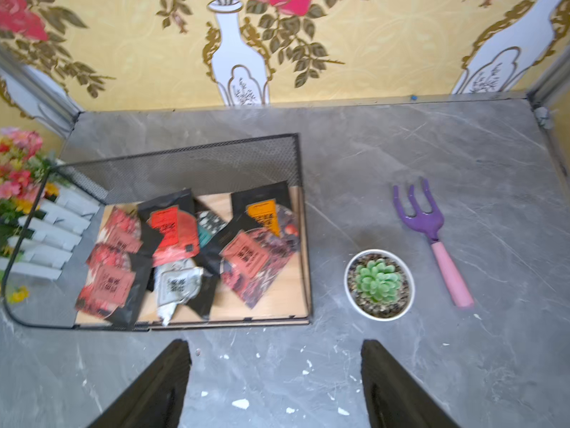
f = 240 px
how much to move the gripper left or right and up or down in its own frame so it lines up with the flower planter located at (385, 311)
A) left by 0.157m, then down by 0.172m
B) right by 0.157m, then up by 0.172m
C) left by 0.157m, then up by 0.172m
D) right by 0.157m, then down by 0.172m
D) right by 0.157m, then down by 0.172m
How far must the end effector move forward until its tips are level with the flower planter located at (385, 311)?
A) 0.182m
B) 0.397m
A) 0.182m
